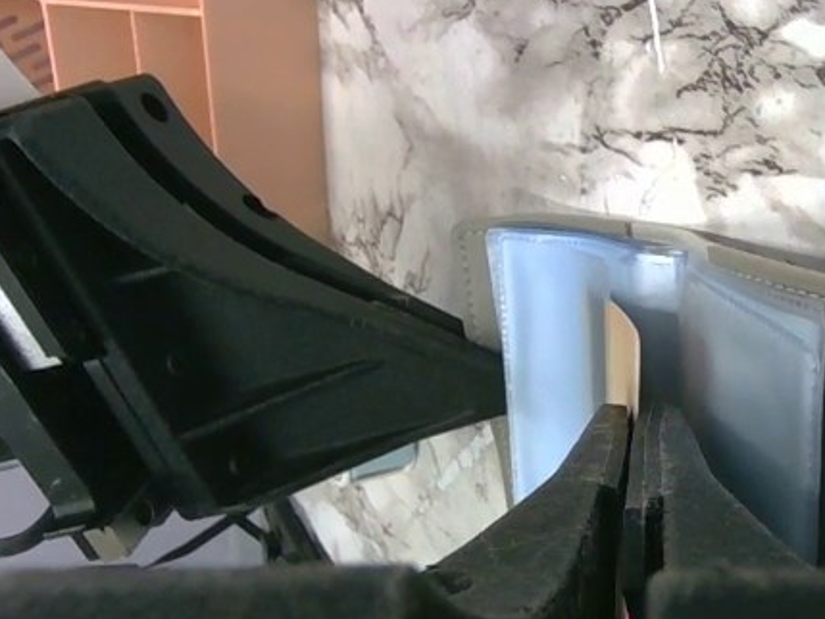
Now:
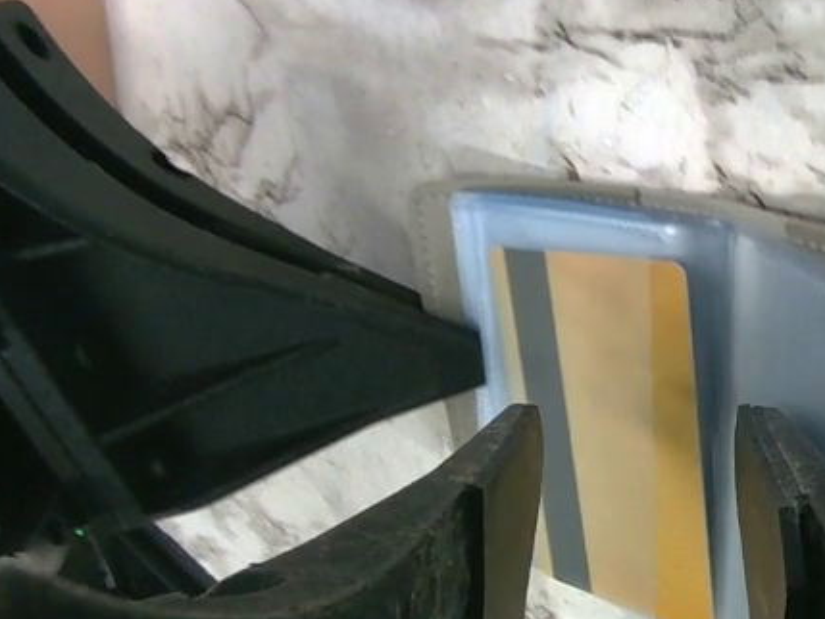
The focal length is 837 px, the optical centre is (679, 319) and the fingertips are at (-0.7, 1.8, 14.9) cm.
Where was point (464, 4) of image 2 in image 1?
[533, 114]
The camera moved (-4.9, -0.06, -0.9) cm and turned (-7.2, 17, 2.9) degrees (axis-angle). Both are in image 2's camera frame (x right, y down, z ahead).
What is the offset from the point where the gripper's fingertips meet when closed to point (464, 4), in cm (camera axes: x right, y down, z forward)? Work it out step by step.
In image 1: (533, 114)
Lens distortion: small
Corrected for the turn = (533, 114) rotated by (7.2, -17, -2.9) degrees = (226, -16)
Parallax in x = 226 − 464 = -238 px
Pixels from centre = 226 − 679 = -453 px
Depth = (focal length × move right − pixels from centre × move ahead) / parallax = (837 × (-4.9) − (-453) × (-0.9)) / (-238) = (-4101.3 − 407.7) / (-238) = -4509 / (-238) = 18.9 cm
Right of the camera = (x − centre x) × depth / focal length = (464 − 679) × 18.9 / 837 = -4.9 cm
Down from the camera = (y − centre y) × depth / focal length = (4 − 319) × 18.9 / 837 = -7.1 cm
Offset = (right, down, depth) − fingertips = (-4.9, -7.1, 18.9) − (-0.7, 1.8, 14.9) = (-4.2, -8.9, 4.0) cm
Would the fingertips close on that exact spot? no
